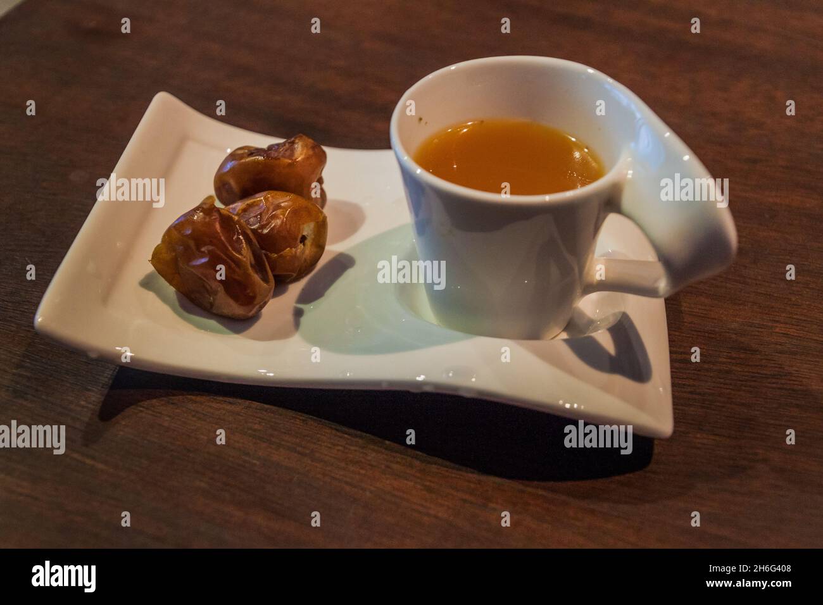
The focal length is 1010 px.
- the brown date at (211,251) breadth: 3 cm.
- line length the curved white tray at (340,300) to the cup rim at (487,194): 8 cm.
- real length of the cup rim: 7 cm.
- the white ceramic cup at (563,227)_width: 11 cm.
- approx. length of the curved white tray: 19 cm.
